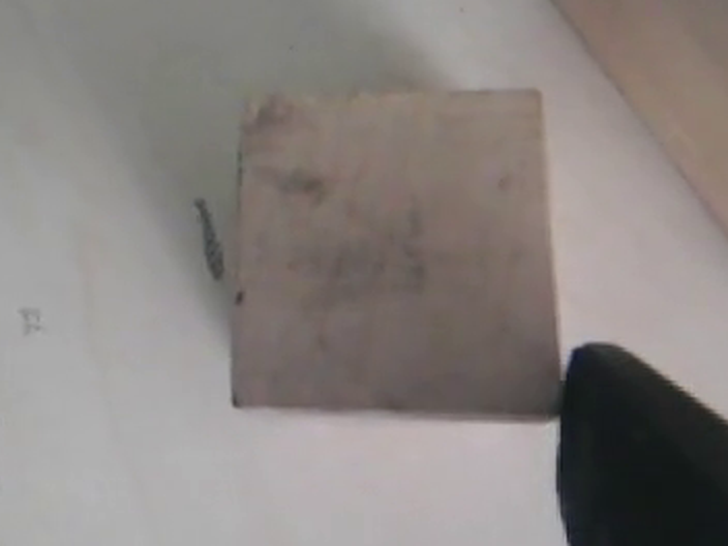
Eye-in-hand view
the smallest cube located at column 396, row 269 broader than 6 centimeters no
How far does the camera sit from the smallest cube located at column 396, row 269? It's roughly 12.3 centimeters from the lens.
